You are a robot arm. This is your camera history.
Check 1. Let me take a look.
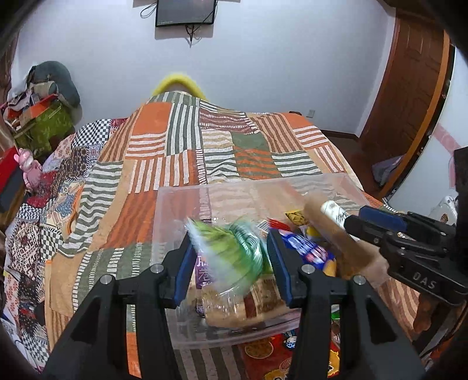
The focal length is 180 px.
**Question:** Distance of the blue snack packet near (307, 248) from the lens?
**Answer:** 15.0 centimetres

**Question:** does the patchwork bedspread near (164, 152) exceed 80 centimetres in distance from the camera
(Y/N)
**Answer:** N

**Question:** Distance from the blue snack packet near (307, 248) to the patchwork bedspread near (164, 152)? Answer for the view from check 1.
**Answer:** 41.8 centimetres

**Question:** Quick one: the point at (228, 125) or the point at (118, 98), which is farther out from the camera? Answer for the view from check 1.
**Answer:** the point at (118, 98)

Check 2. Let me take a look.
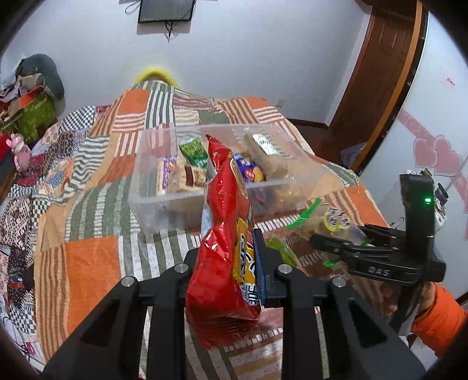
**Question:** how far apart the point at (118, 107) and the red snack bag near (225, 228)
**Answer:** 69.2 centimetres

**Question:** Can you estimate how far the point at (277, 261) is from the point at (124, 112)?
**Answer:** 67.4 centimetres

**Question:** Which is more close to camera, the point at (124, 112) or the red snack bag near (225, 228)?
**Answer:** the red snack bag near (225, 228)

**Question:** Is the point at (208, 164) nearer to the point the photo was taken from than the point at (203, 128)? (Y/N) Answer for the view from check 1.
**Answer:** Y

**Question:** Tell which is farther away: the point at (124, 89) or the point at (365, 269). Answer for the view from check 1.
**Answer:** the point at (124, 89)

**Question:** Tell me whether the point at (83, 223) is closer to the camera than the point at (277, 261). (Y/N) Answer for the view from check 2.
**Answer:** N

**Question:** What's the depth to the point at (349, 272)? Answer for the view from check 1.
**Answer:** 13.5 centimetres

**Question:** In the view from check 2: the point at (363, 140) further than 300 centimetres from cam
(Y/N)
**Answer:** N

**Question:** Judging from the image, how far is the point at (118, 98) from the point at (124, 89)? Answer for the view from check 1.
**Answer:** 9.5 centimetres

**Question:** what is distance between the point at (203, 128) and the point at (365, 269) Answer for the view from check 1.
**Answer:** 51.0 centimetres

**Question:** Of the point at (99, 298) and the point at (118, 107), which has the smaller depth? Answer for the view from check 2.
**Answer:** the point at (99, 298)

